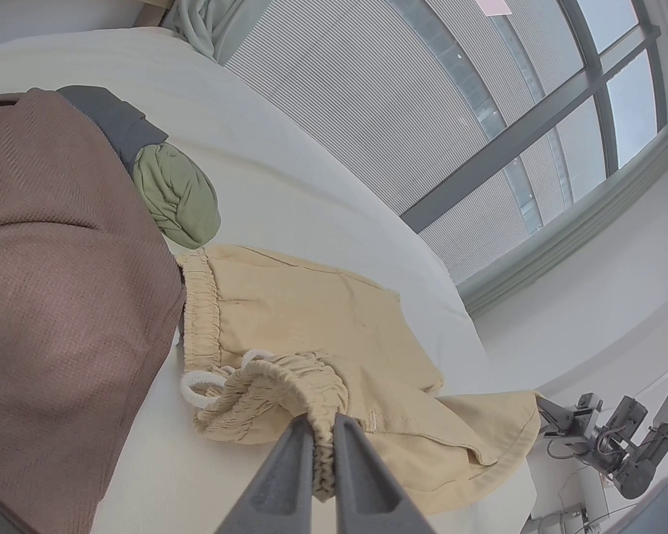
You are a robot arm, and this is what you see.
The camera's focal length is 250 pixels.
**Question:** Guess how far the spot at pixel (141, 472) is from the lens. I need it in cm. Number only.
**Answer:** 10.2

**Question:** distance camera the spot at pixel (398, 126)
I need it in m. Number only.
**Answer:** 1.190

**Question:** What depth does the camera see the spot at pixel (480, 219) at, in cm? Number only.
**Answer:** 150.9

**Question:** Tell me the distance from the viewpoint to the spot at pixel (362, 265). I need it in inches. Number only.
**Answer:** 21.2

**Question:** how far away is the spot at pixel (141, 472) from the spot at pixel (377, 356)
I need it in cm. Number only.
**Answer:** 28.9

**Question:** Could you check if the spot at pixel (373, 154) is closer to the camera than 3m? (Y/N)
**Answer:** Y

